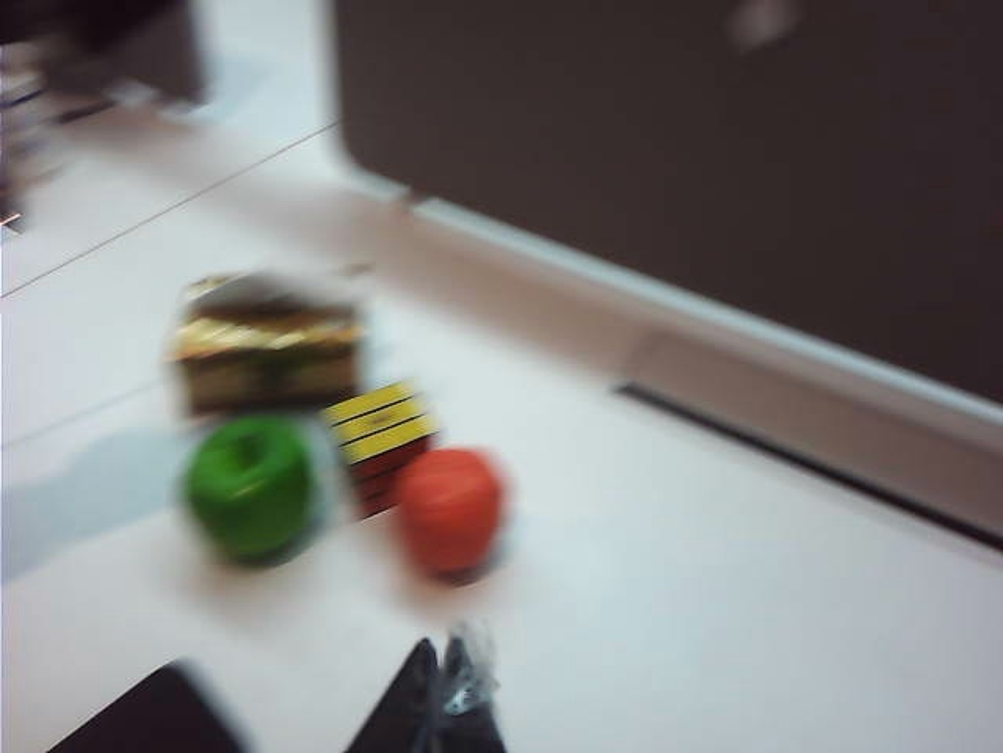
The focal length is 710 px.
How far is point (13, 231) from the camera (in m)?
0.707
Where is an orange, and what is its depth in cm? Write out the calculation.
Pixel: (447, 493)
Edges: (437, 449), (466, 568)
Span in the image = √((466 - 437)² + (568 - 449)²) = 122 px
Physical span ≈ 7.6 cm
Depth = focal length × physical span / span in the image = 710 × 7.6 / 122 = 44.2 cm
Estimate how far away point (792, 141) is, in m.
0.533
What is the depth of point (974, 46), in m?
0.443
